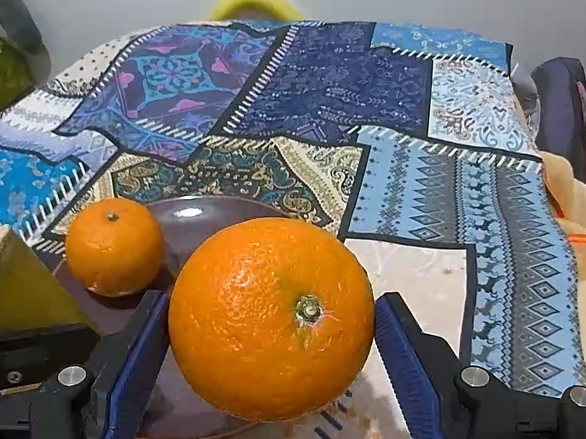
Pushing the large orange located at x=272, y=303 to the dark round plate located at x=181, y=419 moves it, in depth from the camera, farther
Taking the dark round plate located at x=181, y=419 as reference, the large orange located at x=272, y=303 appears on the right side in the photo.
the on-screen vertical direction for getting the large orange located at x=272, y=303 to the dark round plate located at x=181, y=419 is down
